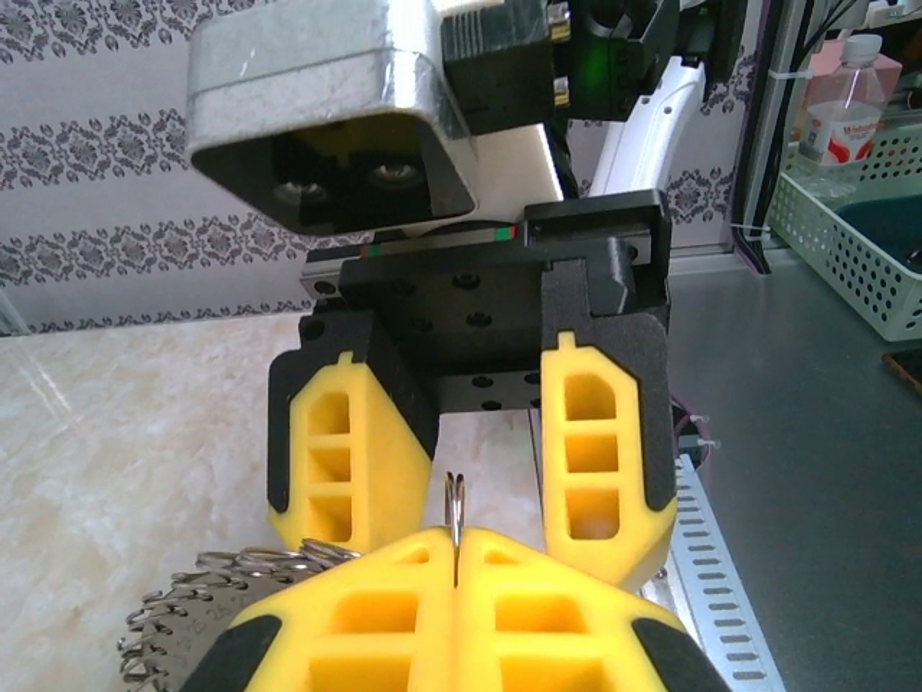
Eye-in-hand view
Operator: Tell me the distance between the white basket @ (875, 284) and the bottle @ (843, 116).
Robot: 19.0 cm
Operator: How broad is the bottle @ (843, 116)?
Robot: 6.7 cm
